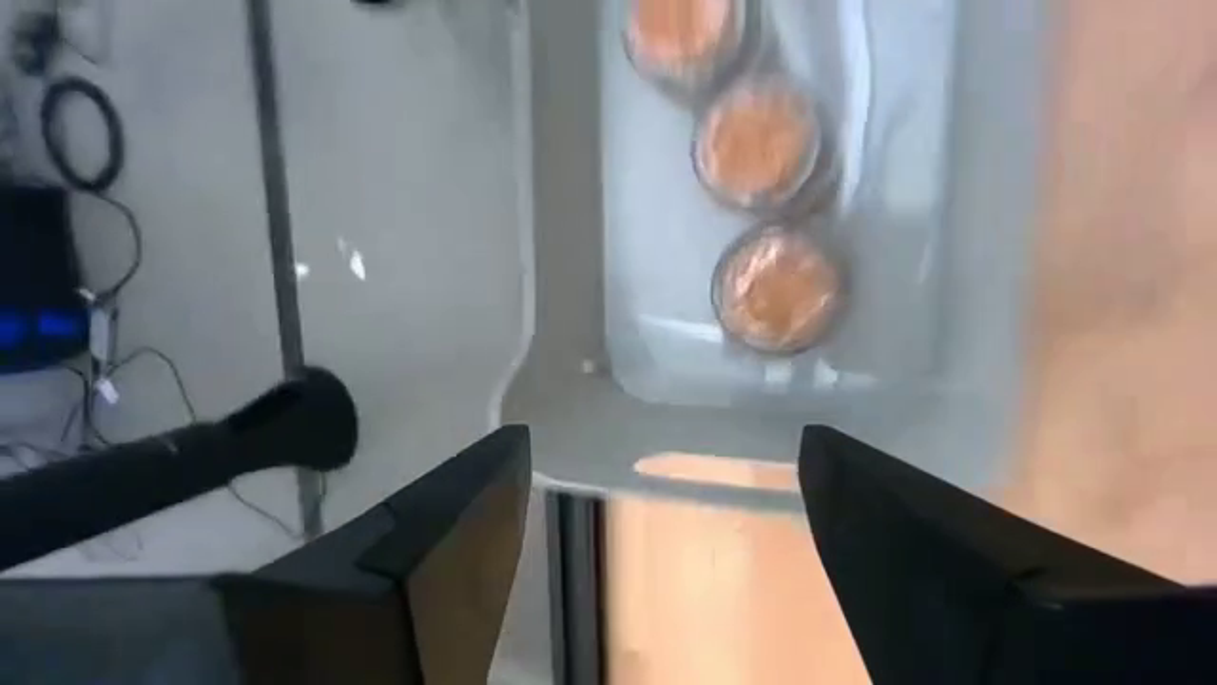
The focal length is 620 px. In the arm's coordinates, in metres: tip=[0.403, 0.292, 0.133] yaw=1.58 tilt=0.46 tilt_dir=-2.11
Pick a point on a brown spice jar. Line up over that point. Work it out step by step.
Brown spice jar: pixel (780, 282)
Spot straight below the gripper: (778, 363)
Offset right in the picture ≈ 0.008 m
Offset up in the picture ≈ 0.030 m
Picture right, in the arm's axes = (cos(yaw), sin(yaw)) = (cos(1.58), sin(1.58)) = (-0.009, 1.000)
Picture up, in the arm's axes = (-sin(yaw), cos(yaw)) = (-1.000, -0.009)
Move = offset right × picture right + offset up × picture up = 0.008 × (-0.009, 1.000) + 0.030 × (-1.000, -0.009) = (-0.030, 0.008) m
Target = tip + move = (0.403, 0.292) + (-0.030, 0.008) = (0.373, 0.300) m
Distance to move = √((-0.030)² + 0.008²) = 0.031 m
Lined up before moving (within 0.02 m)? 0.031 ≥ 0.02, so no
